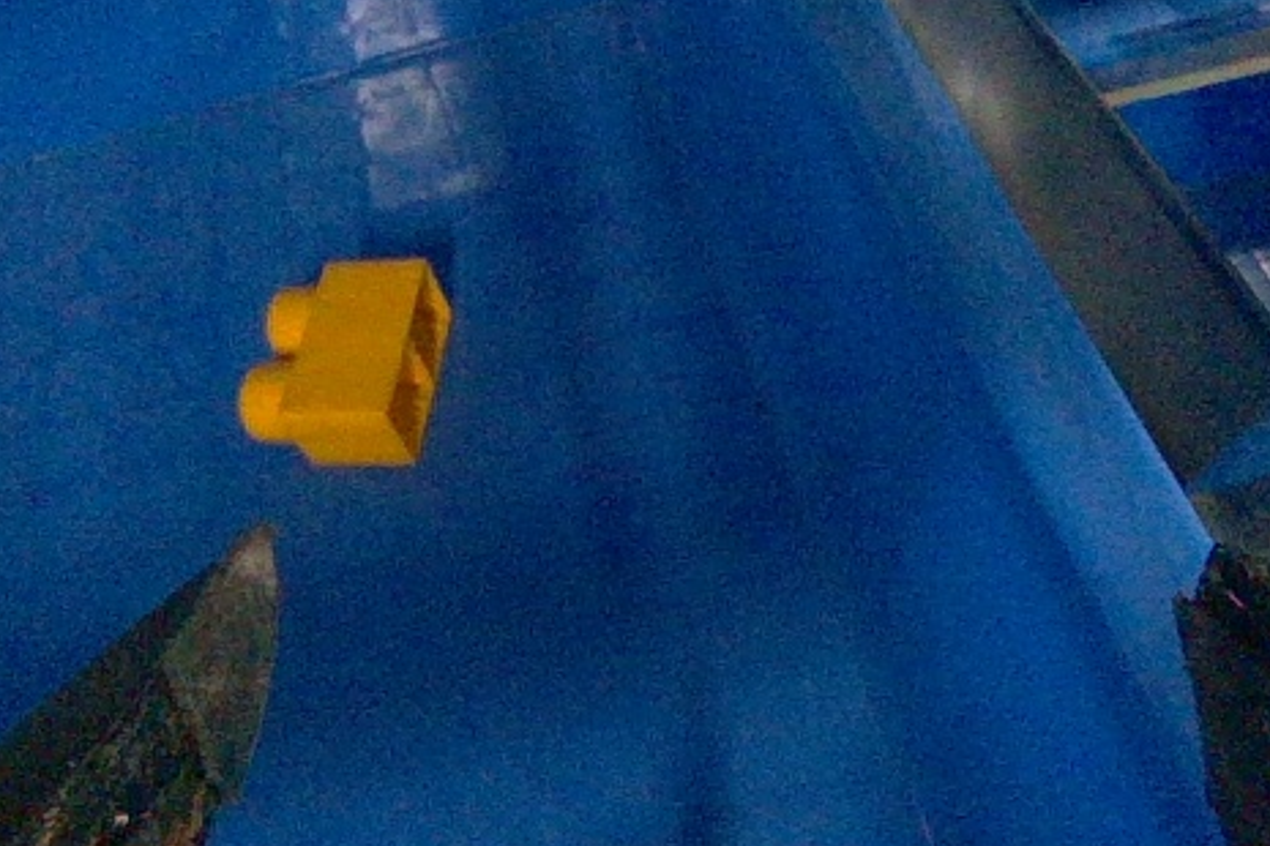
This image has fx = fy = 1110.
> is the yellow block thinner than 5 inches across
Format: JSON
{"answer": true}
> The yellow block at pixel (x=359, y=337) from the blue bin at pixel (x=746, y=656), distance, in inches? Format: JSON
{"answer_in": 6.2}
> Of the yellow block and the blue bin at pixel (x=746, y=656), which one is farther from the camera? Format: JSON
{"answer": "yellow block"}
